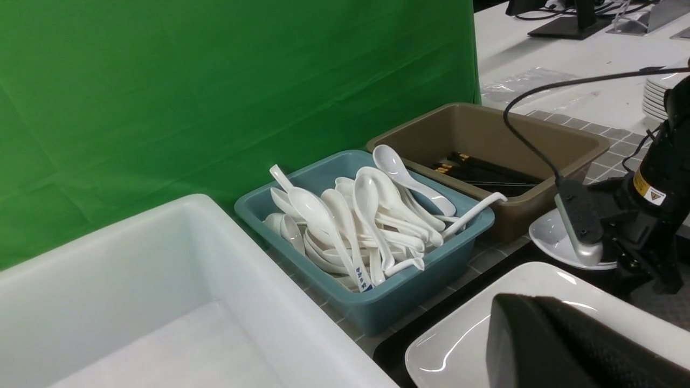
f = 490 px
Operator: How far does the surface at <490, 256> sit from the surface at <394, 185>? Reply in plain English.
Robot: The estimated distance from the surface at <490, 256> to the surface at <394, 185> is 0.16 metres.
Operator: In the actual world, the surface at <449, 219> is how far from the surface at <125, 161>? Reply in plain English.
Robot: A straight line from the surface at <449, 219> to the surface at <125, 161> would be 0.41 metres long.
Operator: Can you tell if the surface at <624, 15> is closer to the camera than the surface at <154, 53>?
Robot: no
